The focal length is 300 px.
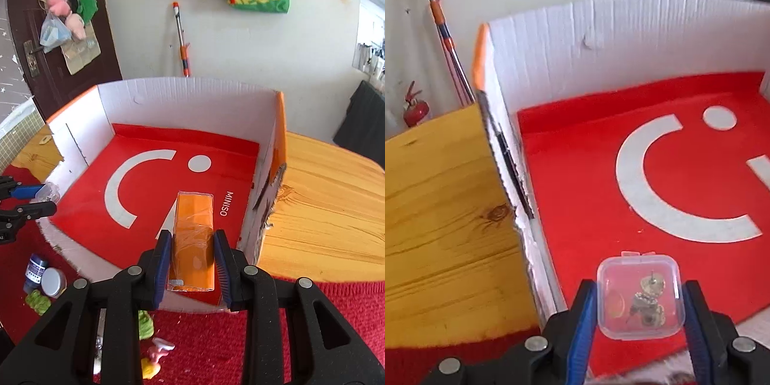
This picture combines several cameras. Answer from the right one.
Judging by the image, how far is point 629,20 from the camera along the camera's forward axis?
0.668 ft

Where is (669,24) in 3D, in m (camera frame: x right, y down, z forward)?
(0.069, -0.142, 0.211)

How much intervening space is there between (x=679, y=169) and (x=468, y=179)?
0.172 meters

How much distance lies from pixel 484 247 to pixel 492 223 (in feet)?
0.065

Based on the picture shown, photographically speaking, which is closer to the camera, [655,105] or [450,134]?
[655,105]

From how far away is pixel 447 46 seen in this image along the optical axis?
0.938m

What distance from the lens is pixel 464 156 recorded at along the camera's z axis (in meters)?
0.261

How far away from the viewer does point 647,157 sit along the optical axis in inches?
8.88

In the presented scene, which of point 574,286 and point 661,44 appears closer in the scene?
point 574,286

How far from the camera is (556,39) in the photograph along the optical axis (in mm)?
201

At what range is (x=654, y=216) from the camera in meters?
0.191

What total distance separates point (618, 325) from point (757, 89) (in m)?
0.294

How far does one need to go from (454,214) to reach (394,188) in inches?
3.52

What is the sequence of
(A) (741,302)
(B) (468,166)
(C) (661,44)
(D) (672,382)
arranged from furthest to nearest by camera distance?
1. (B) (468,166)
2. (C) (661,44)
3. (A) (741,302)
4. (D) (672,382)

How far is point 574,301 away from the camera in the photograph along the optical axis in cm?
9.9

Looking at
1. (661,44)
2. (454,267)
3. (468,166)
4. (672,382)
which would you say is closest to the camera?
(672,382)

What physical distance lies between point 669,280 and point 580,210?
100 mm

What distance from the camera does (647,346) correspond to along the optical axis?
137 mm

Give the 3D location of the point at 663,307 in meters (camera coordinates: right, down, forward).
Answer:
(0.032, 0.044, 0.104)

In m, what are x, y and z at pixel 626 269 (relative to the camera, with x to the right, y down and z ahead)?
(0.019, 0.030, 0.114)

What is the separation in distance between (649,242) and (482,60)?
0.140 meters

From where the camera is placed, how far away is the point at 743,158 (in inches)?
8.54

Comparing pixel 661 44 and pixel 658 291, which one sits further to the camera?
pixel 661 44
